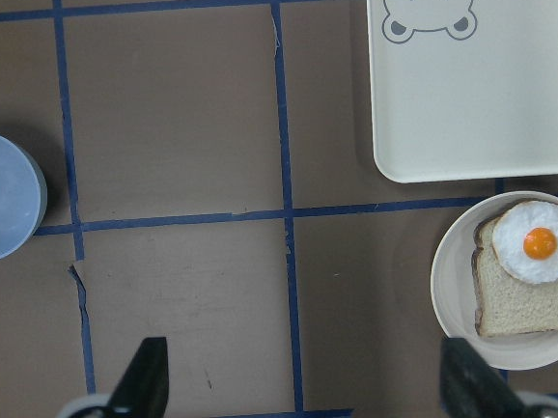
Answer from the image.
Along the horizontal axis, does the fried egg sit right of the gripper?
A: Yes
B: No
A: Yes
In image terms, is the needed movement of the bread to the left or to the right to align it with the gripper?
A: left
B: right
A: left
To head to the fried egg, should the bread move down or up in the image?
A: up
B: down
A: up
